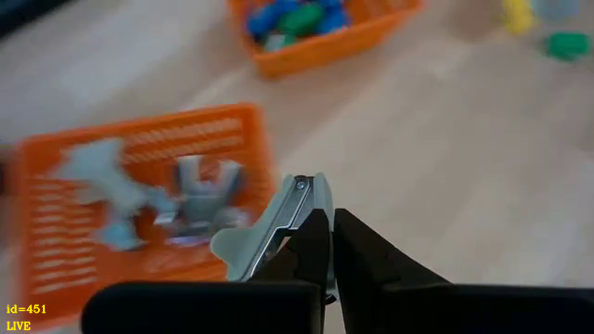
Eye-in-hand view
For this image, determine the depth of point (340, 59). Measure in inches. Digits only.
11.6
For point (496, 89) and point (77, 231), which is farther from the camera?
point (496, 89)
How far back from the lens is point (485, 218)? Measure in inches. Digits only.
10.7
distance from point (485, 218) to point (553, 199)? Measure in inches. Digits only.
3.0
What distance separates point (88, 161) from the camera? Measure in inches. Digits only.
7.5
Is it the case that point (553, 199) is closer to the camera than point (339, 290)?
nope
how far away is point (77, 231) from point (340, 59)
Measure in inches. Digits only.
10.1
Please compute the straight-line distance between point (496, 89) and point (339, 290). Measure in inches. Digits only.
12.3
